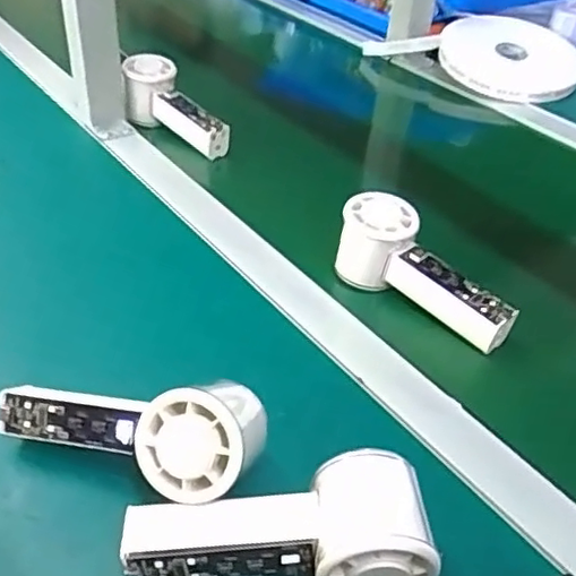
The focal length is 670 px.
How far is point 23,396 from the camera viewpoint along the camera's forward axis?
0.373 metres

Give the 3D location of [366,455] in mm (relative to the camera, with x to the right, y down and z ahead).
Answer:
(39, 84, 334)

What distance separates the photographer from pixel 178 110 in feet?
2.314

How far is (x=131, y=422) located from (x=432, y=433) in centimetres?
18.7

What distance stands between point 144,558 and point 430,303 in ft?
0.931

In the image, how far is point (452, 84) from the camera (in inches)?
35.15

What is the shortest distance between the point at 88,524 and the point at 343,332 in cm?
67.2

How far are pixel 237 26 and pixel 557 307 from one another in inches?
37.74

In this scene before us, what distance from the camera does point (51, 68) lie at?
0.860 meters

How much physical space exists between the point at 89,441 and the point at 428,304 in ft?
0.878

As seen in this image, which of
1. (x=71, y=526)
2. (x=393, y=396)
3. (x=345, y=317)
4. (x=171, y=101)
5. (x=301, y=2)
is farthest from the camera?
(x=301, y=2)

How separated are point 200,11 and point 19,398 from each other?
1181mm

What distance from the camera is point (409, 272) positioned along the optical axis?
0.512 meters

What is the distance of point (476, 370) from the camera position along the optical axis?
486 millimetres

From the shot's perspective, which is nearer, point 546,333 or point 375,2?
point 546,333

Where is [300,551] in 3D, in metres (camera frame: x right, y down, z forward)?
(0.006, 0.126, 0.313)

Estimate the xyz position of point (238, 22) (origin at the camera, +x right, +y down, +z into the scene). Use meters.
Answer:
(-0.094, -0.490, 1.279)

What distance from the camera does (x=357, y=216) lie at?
1.667 feet

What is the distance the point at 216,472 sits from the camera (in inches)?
13.04

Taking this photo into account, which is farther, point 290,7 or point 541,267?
point 290,7

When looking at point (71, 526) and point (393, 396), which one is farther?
point (71, 526)

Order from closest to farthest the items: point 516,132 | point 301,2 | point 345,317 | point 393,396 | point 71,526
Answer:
point 393,396
point 345,317
point 516,132
point 71,526
point 301,2

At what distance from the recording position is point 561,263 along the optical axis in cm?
58.5
